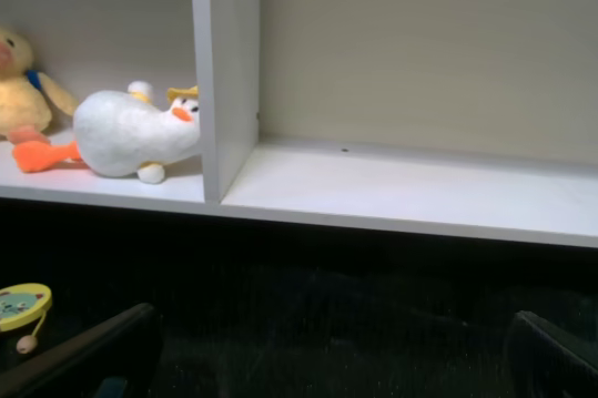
The rattle at (x=19, y=304): nearer than 0.1 m to the end effector's fingertips?
A: Yes B: No
B
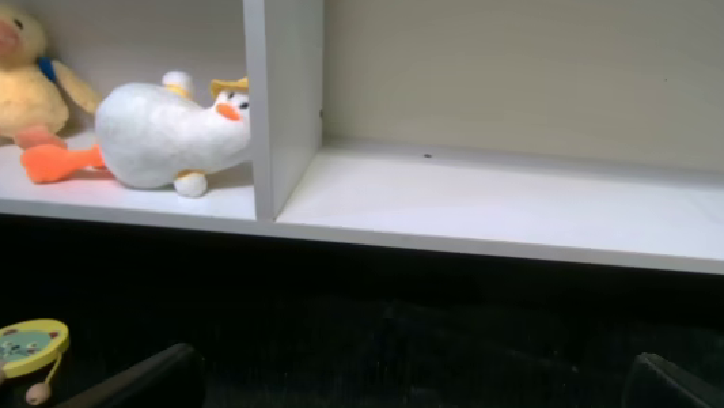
The white duck at (x=170, y=140): nearer than 0.4 m to the end effector's fingertips?
A: Yes B: No
A
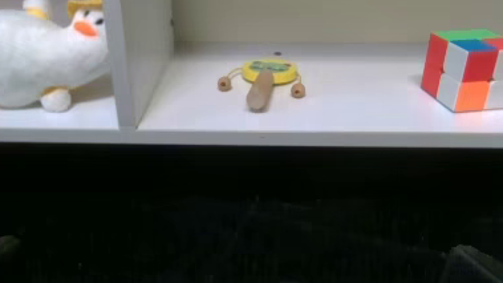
The multicoloured puzzle cube at (x=474, y=57): nearer than 0.4 m to the end effector's fingertips?
A: No B: Yes
B
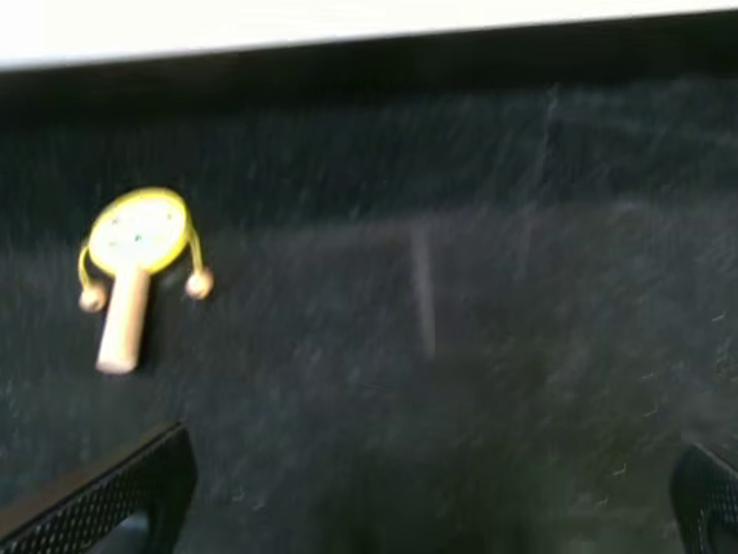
The rattle at (x=143, y=231): nearer than 0.1 m to the end effector's fingertips?
A: Yes B: No
B
